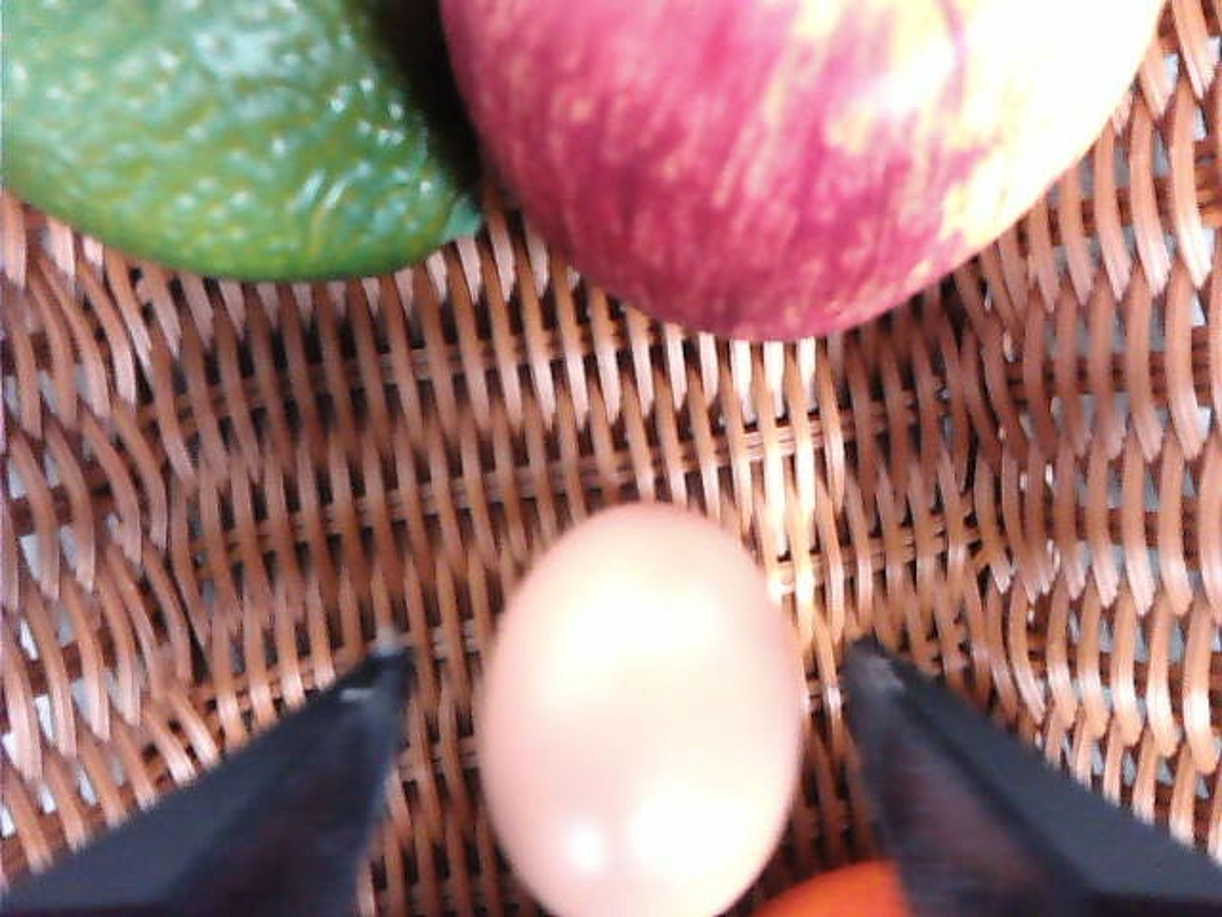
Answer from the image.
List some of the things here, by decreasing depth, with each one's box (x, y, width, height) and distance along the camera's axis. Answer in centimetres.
1. brown wicker basket: [0, 0, 1222, 915]; 13.6 cm
2. brown egg: [477, 504, 329, 413]; 9.9 cm
3. green avocado: [0, 0, 479, 281]; 9.0 cm
4. red apple: [441, 0, 720, 338]; 7.1 cm

